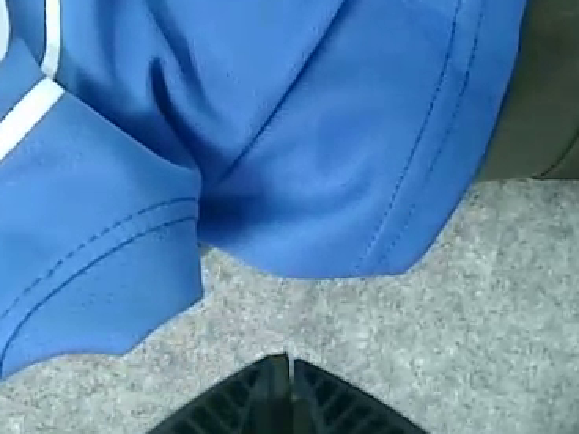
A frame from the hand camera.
Operator: Camera-to-blue shirt @ (147, 82) range?
Robot: About 174 mm
Operator: Can you tell how far the surface at (38, 220) is from the camera?
Robot: About 158 mm
Operator: Depth of the surface at (184, 272) from the viewer?
Robot: About 167 mm
Operator: Say the depth of the surface at (265, 392).
Robot: About 123 mm
Operator: Depth ordering question: the surface at (340, 162) in front of the surface at (35, 253) relative to the camera?
Robot: Nope
Operator: distance between the blue shirt @ (147, 82) and the surface at (265, 392)?
Robot: About 86 mm
Operator: What distance separates the surface at (184, 272) from the surface at (244, 114)?
Robot: About 45 mm
Operator: Compute the depth of the surface at (244, 114) in camera coordinates.
Robot: About 184 mm
